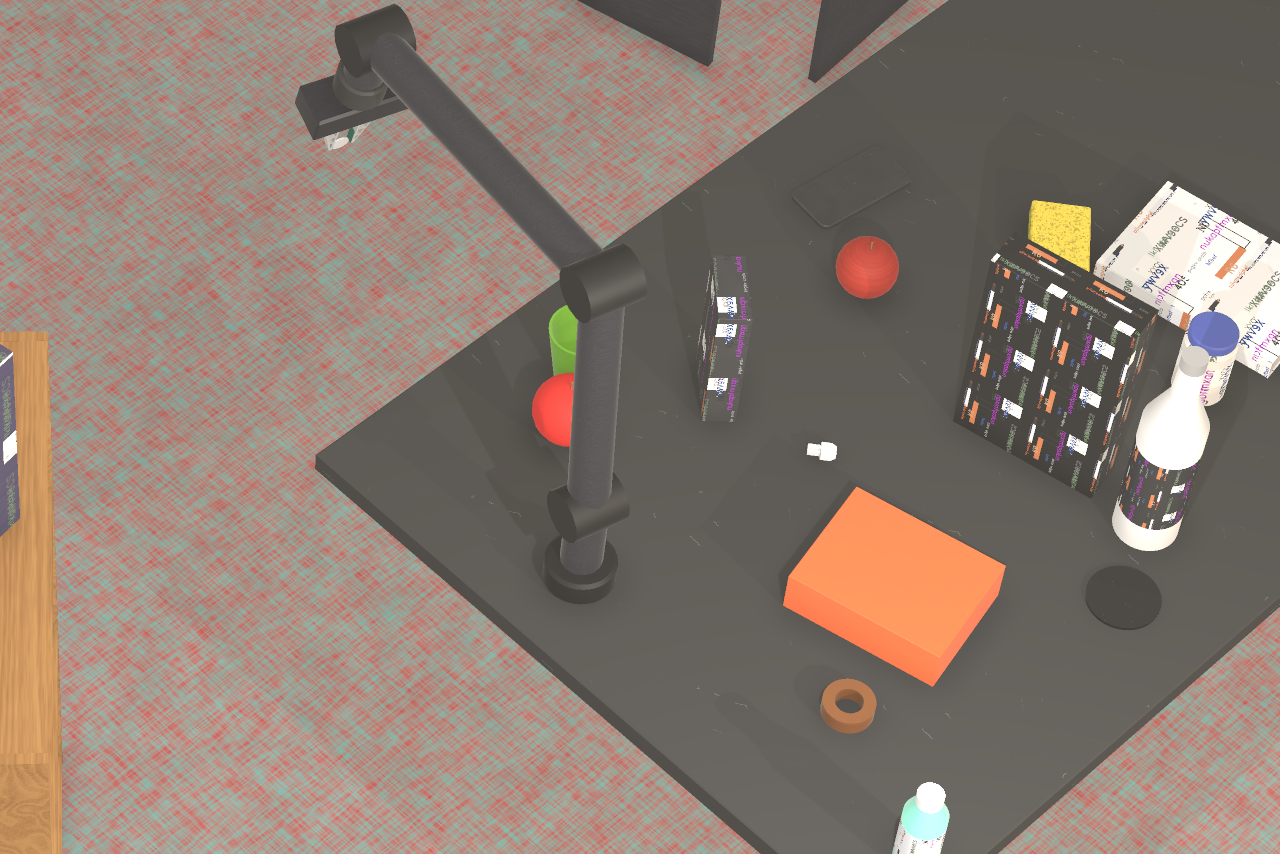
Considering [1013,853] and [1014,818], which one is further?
[1013,853]

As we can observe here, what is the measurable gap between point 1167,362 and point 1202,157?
1.096 feet

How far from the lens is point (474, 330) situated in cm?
607.1

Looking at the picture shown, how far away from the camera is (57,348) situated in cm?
598.4

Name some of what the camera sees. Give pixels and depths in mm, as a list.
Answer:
- box (1054, 364): 4704 mm
- jar (1219, 347): 4837 mm

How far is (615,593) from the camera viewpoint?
468.1cm

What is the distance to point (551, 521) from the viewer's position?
15.534 ft

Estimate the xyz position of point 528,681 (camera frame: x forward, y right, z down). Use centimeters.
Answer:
(570.1, -15.0, 34.2)

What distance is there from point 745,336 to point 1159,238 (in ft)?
1.98

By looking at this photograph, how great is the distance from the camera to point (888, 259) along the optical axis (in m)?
4.94

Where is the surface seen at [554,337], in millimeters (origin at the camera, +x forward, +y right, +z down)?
(4827, -97, -102)

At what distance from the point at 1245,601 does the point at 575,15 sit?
206.1cm

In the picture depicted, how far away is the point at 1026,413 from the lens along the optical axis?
4.79 metres

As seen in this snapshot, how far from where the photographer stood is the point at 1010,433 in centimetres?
482.8

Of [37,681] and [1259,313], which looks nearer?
[37,681]

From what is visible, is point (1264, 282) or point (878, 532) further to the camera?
point (1264, 282)

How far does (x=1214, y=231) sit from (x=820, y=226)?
1.544 feet

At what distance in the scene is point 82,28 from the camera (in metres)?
6.37
